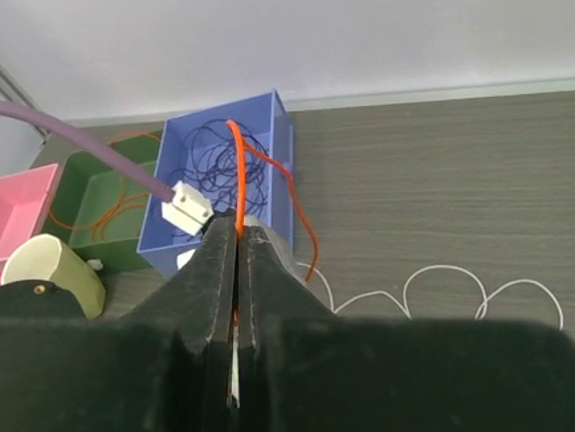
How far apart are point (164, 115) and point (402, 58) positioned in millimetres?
414

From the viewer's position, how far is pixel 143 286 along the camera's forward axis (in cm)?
65.6

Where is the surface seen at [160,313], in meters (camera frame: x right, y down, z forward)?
(-0.020, 0.015, 0.081)

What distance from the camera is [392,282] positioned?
55.1cm

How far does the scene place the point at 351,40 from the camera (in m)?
0.669

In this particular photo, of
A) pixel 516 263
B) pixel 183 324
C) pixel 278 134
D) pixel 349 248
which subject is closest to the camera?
pixel 183 324

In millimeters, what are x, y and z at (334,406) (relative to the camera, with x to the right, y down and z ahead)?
(3, 11, 32)

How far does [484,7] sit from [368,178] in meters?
0.234

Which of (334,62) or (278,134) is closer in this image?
(278,134)

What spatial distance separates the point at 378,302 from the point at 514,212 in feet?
0.551

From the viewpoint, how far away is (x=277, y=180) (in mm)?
607

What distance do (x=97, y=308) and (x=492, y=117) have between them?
0.533 m

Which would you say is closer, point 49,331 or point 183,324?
point 49,331

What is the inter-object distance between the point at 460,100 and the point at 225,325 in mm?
643

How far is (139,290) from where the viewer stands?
654 millimetres

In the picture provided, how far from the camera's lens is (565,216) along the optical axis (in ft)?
1.742

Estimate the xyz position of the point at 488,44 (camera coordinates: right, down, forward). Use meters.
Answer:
(0.242, -0.208, 0.629)

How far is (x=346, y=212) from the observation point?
2.033 feet

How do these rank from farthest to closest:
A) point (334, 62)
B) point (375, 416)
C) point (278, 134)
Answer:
point (334, 62)
point (278, 134)
point (375, 416)

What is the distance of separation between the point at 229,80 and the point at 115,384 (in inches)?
30.99

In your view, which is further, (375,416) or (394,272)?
(394,272)

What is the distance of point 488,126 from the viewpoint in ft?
2.041

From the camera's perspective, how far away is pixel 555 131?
587mm
